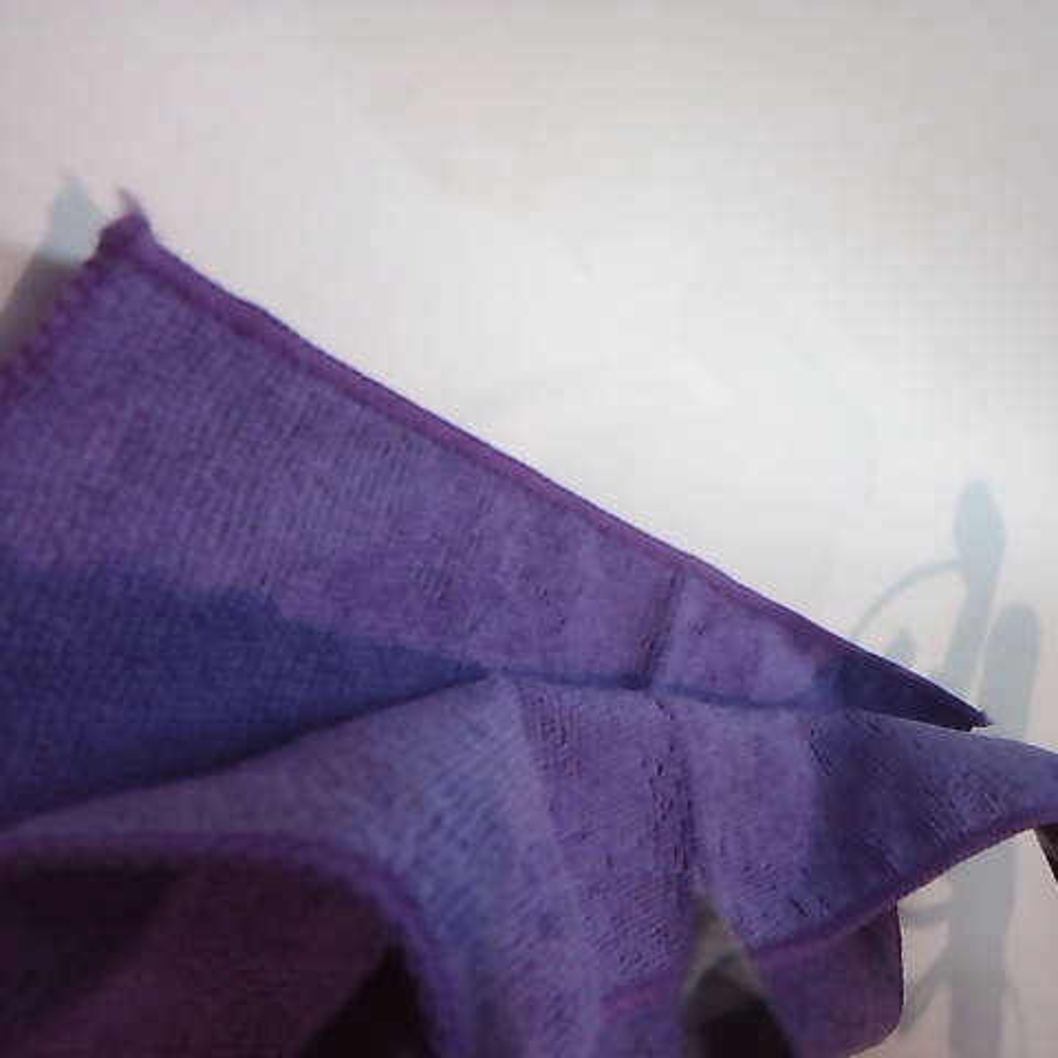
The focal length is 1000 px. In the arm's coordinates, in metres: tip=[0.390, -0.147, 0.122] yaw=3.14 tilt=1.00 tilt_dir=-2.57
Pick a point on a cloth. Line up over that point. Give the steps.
Cloth: pixel (455, 728)
Where the gripper would land: (257, 811)
Error right in the picture ≈ 0.040 m
Error up in the picture ≈ 0.002 m
Picture right, in the arm's axes = (cos(yaw), sin(yaw)) = (cos(3.14), sin(3.14)) = (-1.000, 0.002)
Picture up, in the arm's axes = (-sin(yaw), cos(yaw)) = (-0.002, -1.000)
Move = error right × picture right + error up × picture up = 0.040 × (-1.000, 0.002) + 0.002 × (-0.002, -1.000) = (-0.040, -0.002) m
New position = tip + move = (0.390, -0.147) + (-0.040, -0.002) = (0.350, -0.149) m
Length of the move = √((-0.040)² + (-0.002)²) = 0.040 m
Lined up before the move (within 0.02 m)? 0.040 ≥ 0.02, so no
